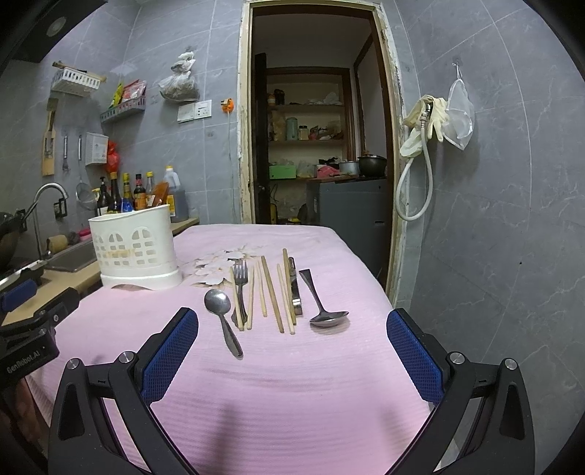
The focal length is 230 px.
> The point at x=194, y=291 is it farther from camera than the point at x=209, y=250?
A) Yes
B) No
B
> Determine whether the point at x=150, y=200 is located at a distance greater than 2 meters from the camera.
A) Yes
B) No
B
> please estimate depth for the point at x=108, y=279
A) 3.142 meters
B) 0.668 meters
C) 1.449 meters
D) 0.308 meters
D
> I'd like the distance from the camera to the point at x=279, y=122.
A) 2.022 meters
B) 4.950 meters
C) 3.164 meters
A
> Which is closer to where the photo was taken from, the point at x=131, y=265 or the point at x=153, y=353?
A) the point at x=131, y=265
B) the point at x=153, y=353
B
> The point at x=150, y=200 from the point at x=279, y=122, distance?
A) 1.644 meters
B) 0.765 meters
A
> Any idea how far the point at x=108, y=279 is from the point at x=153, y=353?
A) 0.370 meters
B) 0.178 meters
A
